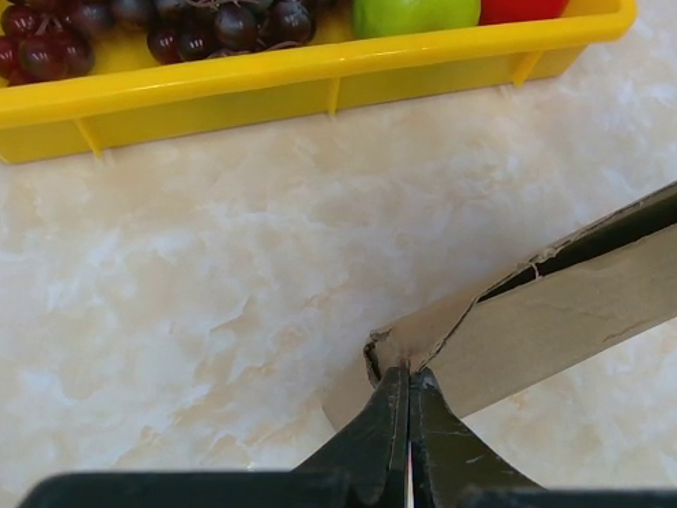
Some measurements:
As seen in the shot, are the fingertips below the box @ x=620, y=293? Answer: yes
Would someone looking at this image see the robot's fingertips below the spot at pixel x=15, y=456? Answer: no
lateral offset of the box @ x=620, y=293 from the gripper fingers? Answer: right: 6.8 cm
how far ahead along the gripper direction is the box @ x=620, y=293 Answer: about 3.5 cm
